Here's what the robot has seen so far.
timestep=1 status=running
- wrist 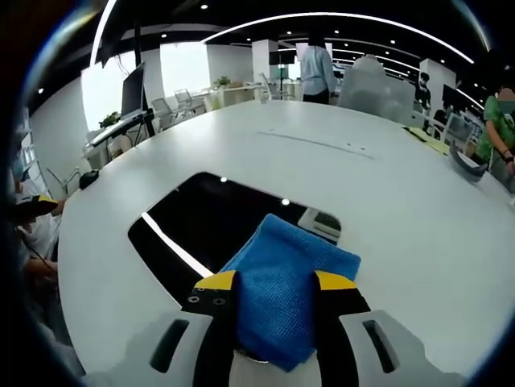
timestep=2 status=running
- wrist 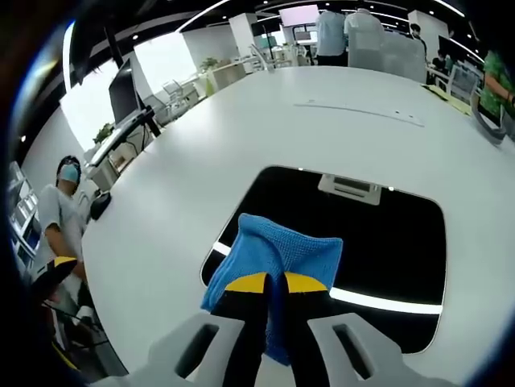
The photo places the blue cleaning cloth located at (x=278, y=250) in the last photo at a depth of 12 centimetres.
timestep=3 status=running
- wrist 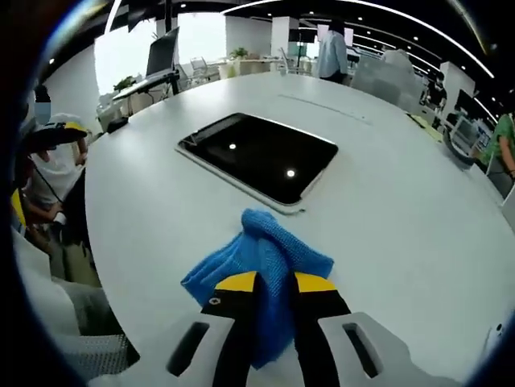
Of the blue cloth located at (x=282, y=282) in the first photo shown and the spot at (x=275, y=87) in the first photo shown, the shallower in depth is the blue cloth located at (x=282, y=282) in the first photo shown.
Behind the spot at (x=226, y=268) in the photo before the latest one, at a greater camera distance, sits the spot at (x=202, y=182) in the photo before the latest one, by 12 centimetres.
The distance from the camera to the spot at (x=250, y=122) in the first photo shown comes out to 52 centimetres.
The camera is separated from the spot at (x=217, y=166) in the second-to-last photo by 26 centimetres.
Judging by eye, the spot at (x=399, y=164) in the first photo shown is 28 centimetres from the camera.
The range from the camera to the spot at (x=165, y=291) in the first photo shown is 12 centimetres.
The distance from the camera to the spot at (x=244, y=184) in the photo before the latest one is 22 centimetres.
